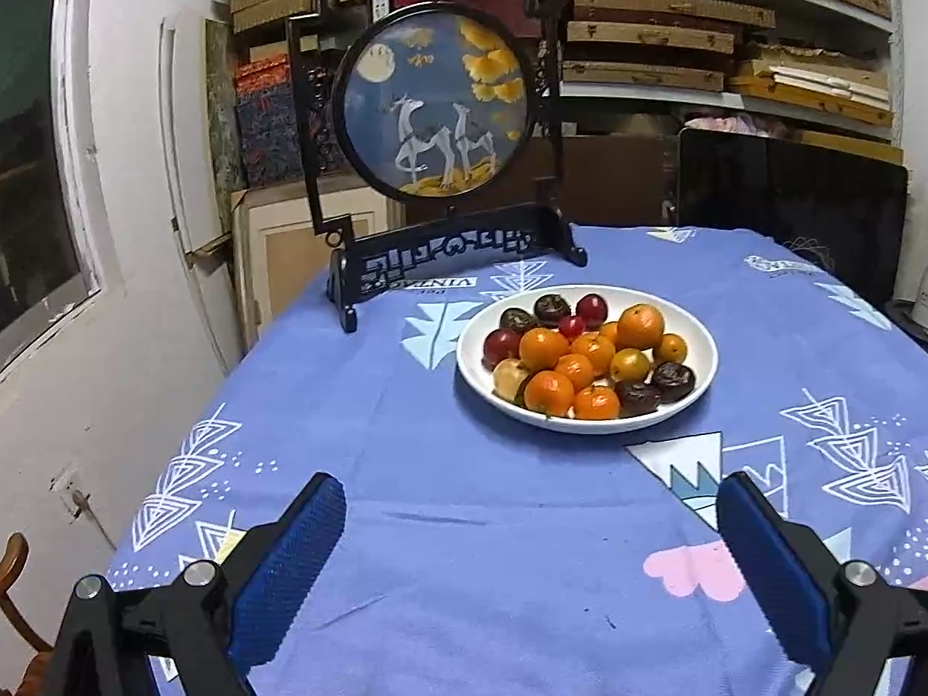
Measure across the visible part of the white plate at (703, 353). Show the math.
Real size ≈ 25.3 cm
Edge pixels: (456, 359), (717, 359)
Size in the image = 717 − 456 = 261 px
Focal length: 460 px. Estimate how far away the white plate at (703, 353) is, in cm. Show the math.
Distance from the camera = focal length × real size / size in the image = 460 × 25.3 / 261 = 44.6 cm
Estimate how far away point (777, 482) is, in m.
0.32
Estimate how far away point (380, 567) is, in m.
0.27
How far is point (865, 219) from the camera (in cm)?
131.6
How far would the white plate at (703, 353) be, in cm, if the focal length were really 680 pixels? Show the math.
Distance from the camera = focal length × real size / size in the image = 680 × 25.3 / 261 = 65.9 cm
